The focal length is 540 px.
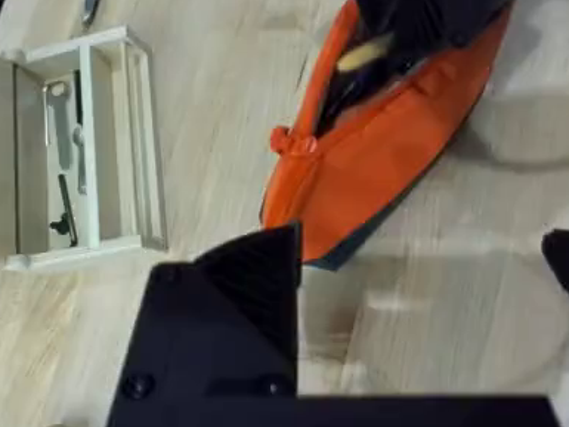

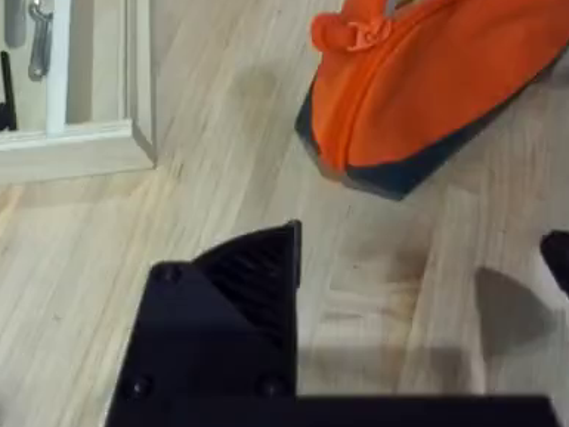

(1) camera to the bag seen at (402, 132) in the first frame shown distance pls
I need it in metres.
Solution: Around 0.342 metres.
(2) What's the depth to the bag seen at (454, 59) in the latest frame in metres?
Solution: Roughly 0.248 metres from the viewpoint.
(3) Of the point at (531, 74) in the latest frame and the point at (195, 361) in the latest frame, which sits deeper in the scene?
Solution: The point at (531, 74) in the latest frame is farther.
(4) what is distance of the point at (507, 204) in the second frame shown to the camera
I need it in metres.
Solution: I'd say 0.292 metres.
